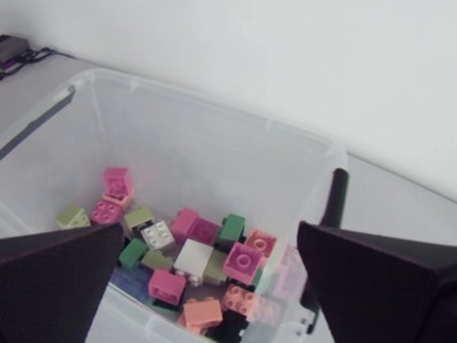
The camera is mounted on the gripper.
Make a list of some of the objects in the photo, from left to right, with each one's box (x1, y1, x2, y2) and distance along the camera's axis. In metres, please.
light green toy brick: [57, 204, 90, 230]; 0.296 m
green toy brick: [118, 238, 148, 269]; 0.291 m
light green toy brick: [123, 207, 154, 232]; 0.330 m
light green toy brick: [141, 250, 174, 270]; 0.291 m
white toy brick: [141, 221, 174, 250]; 0.324 m
white toy brick: [174, 240, 214, 287]; 0.295 m
light green toy brick: [204, 250, 228, 286]; 0.282 m
green toy brick: [216, 214, 246, 249]; 0.297 m

